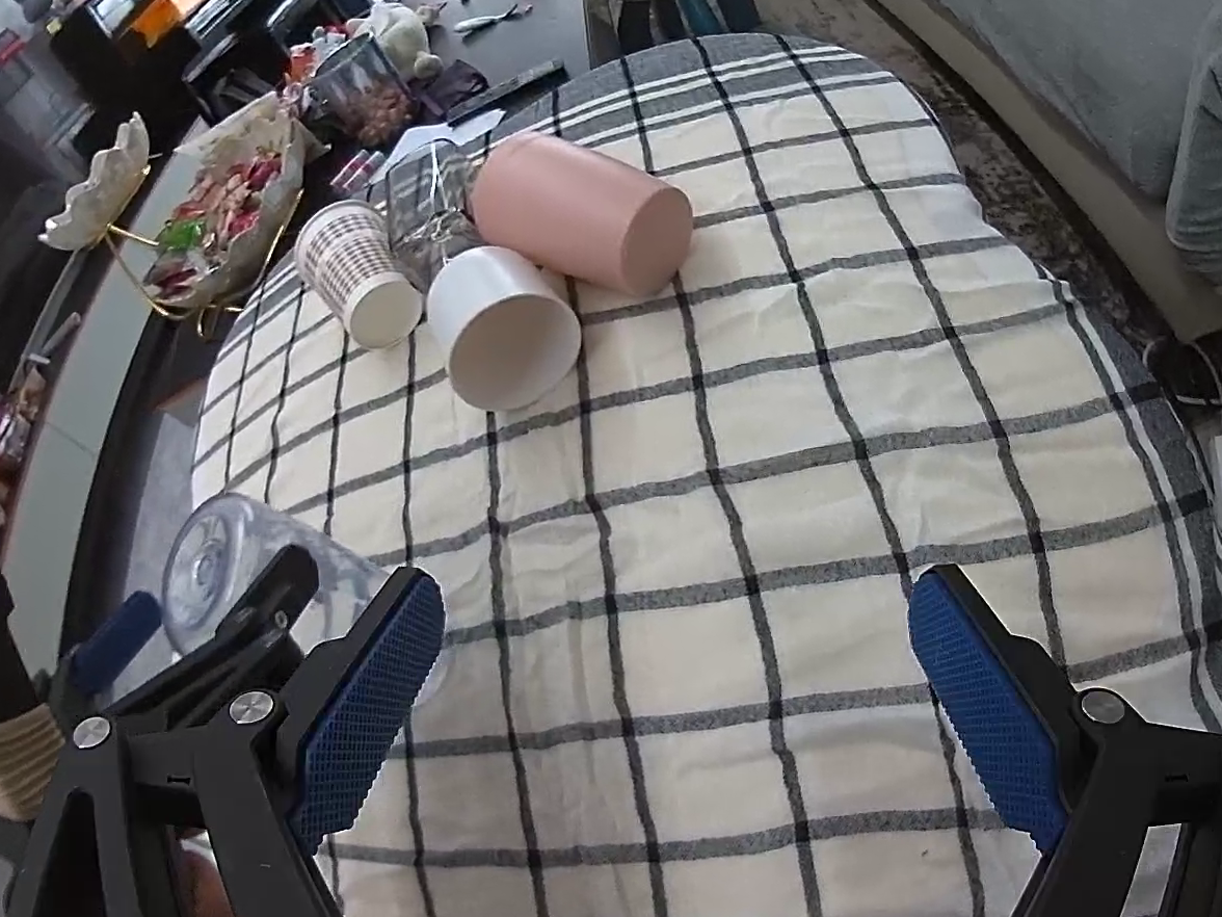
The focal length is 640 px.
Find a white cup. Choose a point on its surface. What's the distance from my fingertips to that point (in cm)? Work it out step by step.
Where the fingertips would meet: at (681, 575), depth: about 12.9 cm
White cup: at (507, 338), depth: about 28.9 cm
Forward = object depth - fingertip depth = 28.9 - 12.9 = 16.0 cm
Right of the fingertips: about -7.9 cm
Down from the fingertips: about -6.5 cm
Total distance = sqrt(forward^2 + right^2 + down^2) = sqrt(16.0^2 + (-7.9)^2 + (-6.5)^2) = 19.0 cm
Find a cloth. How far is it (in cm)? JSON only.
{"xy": [674, 558], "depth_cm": 25.6}
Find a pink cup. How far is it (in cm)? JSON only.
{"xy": [576, 211], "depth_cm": 29.8}
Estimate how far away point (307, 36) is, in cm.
216.1
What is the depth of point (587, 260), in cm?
30.2
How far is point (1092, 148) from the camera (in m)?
0.564
